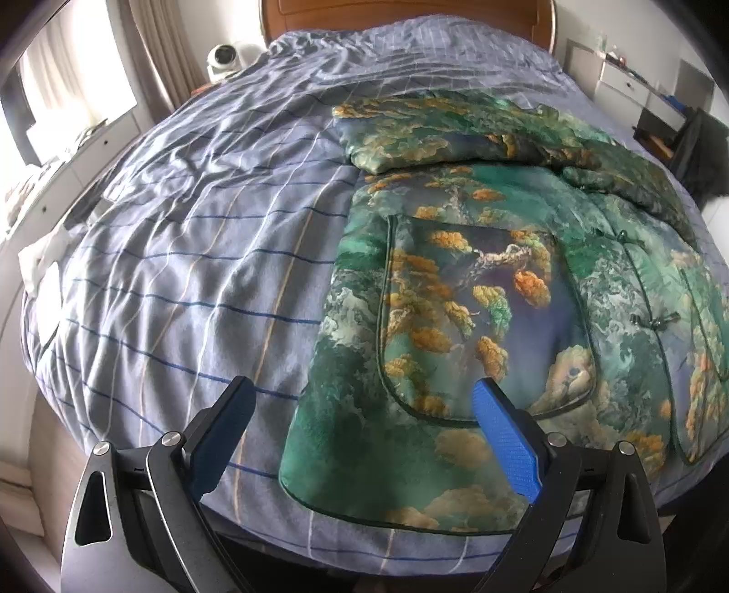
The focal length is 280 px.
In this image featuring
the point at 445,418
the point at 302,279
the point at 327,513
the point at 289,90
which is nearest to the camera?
the point at 327,513

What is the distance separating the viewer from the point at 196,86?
142.6 centimetres

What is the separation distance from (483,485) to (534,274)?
13.0 centimetres

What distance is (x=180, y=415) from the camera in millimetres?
148

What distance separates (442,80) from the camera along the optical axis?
486 millimetres

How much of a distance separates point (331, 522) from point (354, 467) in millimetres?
50

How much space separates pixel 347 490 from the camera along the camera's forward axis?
4.13 inches

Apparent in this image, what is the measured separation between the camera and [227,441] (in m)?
0.08

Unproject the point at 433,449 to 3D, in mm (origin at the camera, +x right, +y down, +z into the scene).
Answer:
(33, 67, 116)

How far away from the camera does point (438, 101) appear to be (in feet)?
1.03

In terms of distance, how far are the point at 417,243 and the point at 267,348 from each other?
11.6cm

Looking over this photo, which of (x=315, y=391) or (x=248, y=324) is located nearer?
(x=315, y=391)

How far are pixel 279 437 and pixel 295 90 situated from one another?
655 mm

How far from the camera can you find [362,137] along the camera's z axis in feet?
0.84

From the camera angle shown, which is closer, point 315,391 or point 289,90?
point 315,391

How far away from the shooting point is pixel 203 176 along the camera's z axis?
304mm

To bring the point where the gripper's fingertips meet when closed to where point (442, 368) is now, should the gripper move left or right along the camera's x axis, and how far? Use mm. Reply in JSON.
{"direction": "right", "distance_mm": 40}

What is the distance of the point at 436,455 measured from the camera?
11.4 cm

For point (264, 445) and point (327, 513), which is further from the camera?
point (264, 445)

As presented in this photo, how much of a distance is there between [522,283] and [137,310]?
298 mm

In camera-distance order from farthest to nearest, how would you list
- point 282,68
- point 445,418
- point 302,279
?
1. point 282,68
2. point 302,279
3. point 445,418

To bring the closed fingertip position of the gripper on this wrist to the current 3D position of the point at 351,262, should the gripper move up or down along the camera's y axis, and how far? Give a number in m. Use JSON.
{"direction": "up", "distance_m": 0.061}

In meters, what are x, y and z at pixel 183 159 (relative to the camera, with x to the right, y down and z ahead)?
(-0.283, -0.227, 0.339)

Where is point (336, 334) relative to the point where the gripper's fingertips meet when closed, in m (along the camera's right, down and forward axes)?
(-0.013, -0.019, 0.012)

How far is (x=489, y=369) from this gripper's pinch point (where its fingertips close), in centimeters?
6.5

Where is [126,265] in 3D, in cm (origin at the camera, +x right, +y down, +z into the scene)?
(-25.2, -4.1, 22.2)

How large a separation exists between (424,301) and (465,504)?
0.358 ft
